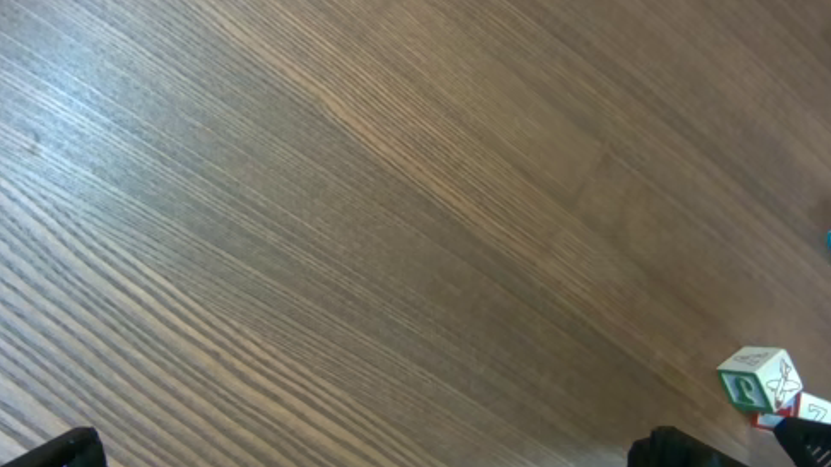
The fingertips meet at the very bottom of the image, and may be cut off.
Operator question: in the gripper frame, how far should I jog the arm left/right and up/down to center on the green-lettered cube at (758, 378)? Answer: Right: 23.9 cm, down: 14.5 cm.
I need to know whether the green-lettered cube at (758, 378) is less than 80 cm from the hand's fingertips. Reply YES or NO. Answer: YES.
